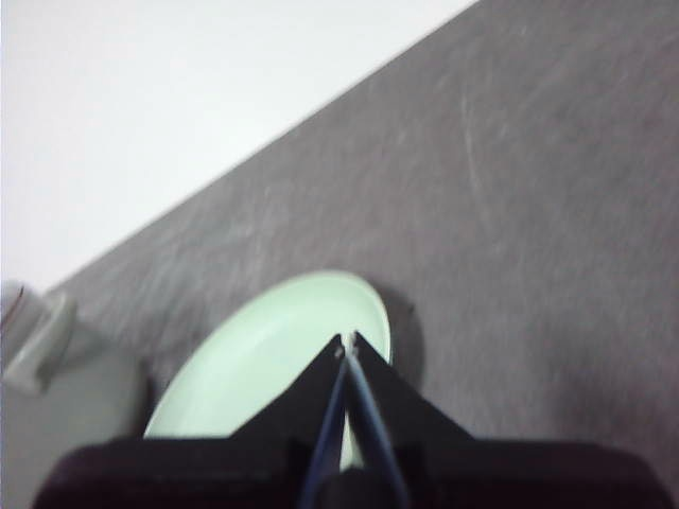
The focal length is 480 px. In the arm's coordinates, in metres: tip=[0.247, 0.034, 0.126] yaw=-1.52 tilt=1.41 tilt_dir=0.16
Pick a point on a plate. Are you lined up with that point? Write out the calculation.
Plate: pixel (266, 362)
Spot straight below the gripper: below the image
Error right in the image ≈ -0.138 m
Error up in the image ≈ 0.157 m
Image right, in the arm's axes = (cos(yaw), sin(yaw)) = (cos(-1.52), sin(-1.52)) = (0.051, -0.999)
Image up, in the arm's axes = (-sin(yaw), cos(yaw)) = (0.999, 0.051)
Move = error right * image right + error up * image up = -0.138 * (0.051, -0.999) + 0.157 * (0.999, 0.051) = (0.150, 0.146) m
Goal = tip + move = (0.247, 0.034) + (0.150, 0.146) = (0.397, 0.180) m
Distance to move = sqrt(0.150^2 + 0.146^2) = 0.209 m
Lined up (within 0.02 m)? 0.209 >= 0.02, so no
